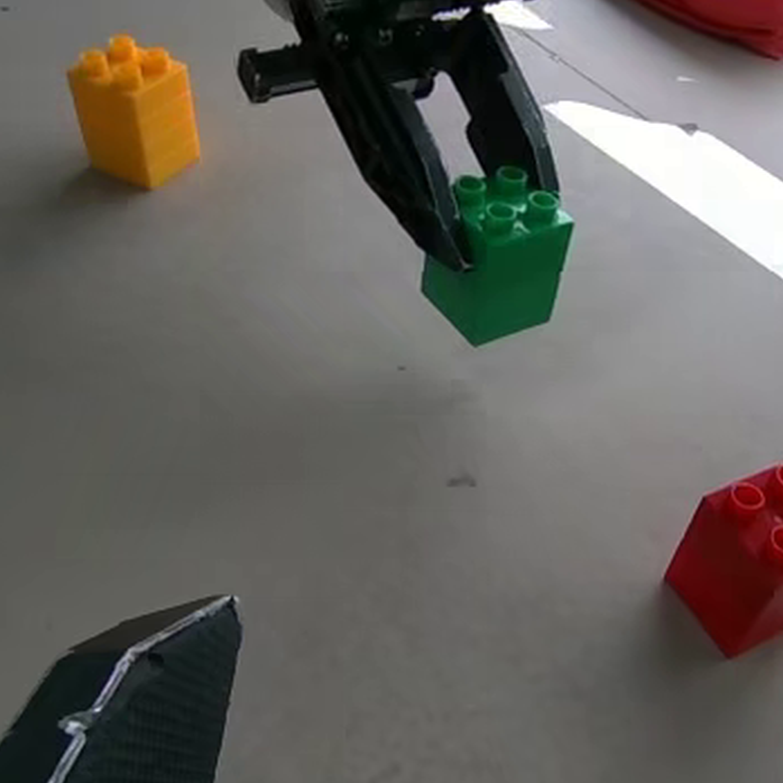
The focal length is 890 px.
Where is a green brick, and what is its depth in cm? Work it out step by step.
Position in the image: (519, 229)
Opposite edges: (469, 340), (526, 184)
Size in pixels = √((526 − 469)² + (340 − 184)²) = 166 px
True size ≈ 5.0 cm
Distance = focal length × true size / size in pixels = 890 × 5.0 / 166 = 26.8 cm
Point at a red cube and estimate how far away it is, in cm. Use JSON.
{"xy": [763, 550], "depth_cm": 22.1}
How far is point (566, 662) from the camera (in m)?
0.230
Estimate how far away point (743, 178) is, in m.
0.392
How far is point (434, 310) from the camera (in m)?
0.312
